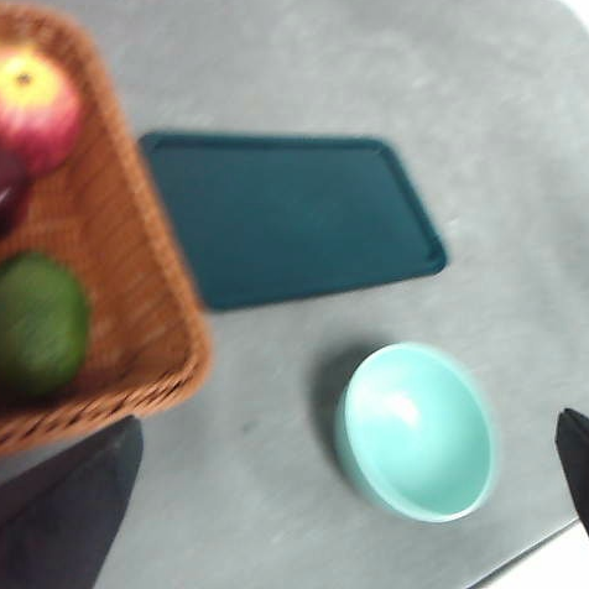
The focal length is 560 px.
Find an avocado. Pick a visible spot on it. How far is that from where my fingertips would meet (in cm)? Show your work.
Where the fingertips would meet: at (356, 427), depth ≈ 12.3 cm
Avocado: at (31, 323), depth ≈ 28.8 cm
Forward = object depth - fingertip depth = 28.8 - 12.3 = 16.5 cm
Right of the fingertips ≈ -16.4 cm
Down from the fingertips ≈ -1.4 cm
Total distance = √(forward² + right² + down²) = √(16.5² + (-16.4)² + (-1.4)²) = 23.3 cm
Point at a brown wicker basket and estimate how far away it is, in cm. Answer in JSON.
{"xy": [151, 261], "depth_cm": 34.0}
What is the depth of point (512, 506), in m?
0.45
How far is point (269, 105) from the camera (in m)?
0.53
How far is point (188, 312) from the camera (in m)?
0.33
